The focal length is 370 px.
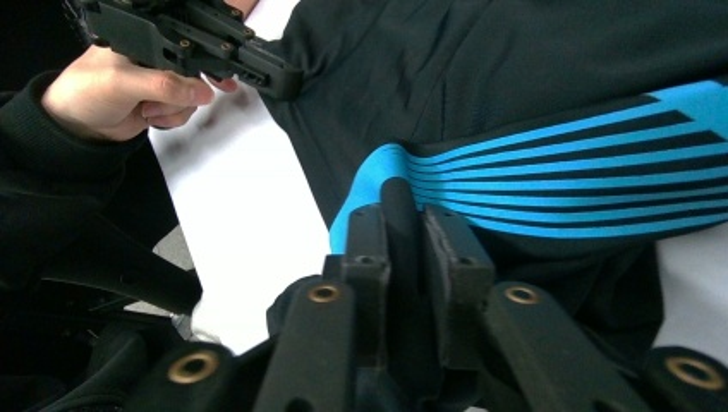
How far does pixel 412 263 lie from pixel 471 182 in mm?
64

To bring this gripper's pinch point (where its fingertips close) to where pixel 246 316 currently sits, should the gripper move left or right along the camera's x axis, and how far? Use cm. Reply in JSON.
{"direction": "left", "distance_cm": 7.4}

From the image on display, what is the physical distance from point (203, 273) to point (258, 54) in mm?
148

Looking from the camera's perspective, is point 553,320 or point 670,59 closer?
point 553,320

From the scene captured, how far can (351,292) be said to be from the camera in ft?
0.227

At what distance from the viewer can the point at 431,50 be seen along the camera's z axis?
212 mm

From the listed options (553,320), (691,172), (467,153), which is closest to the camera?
(553,320)

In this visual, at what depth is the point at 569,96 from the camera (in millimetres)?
143

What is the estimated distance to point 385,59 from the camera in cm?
22.8

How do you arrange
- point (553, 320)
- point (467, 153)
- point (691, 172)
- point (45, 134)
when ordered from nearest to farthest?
point (553, 320) < point (691, 172) < point (467, 153) < point (45, 134)

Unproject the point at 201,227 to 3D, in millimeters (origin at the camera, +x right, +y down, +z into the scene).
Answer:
(-120, 16, 275)

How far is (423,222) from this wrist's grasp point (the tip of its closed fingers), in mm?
11

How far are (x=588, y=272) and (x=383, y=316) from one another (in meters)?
0.064

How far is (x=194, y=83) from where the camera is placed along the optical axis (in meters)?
0.260

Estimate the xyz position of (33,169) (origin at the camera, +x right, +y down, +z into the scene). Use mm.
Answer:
(-253, -28, 284)

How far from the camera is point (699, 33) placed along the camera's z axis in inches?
4.45

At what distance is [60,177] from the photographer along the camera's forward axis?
295 millimetres

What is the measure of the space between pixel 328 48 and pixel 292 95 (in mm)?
43

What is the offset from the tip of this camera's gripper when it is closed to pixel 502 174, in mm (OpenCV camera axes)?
(41, -18, 22)

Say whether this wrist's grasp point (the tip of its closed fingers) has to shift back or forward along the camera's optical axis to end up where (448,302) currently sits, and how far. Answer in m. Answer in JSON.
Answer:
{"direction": "back", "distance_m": 0.039}

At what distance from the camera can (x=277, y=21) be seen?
320 millimetres

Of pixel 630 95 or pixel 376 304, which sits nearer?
pixel 376 304

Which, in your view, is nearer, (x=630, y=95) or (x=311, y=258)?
(x=630, y=95)

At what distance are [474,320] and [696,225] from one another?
0.226 feet

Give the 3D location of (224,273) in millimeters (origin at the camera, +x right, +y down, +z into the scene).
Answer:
(-89, 43, 237)

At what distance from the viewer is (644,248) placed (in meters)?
0.099

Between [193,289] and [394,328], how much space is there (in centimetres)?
52.4
